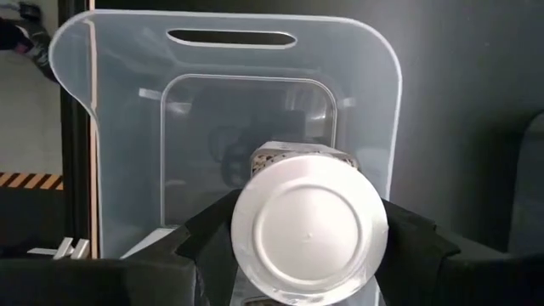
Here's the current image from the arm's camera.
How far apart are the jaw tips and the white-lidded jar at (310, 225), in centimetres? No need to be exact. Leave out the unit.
2
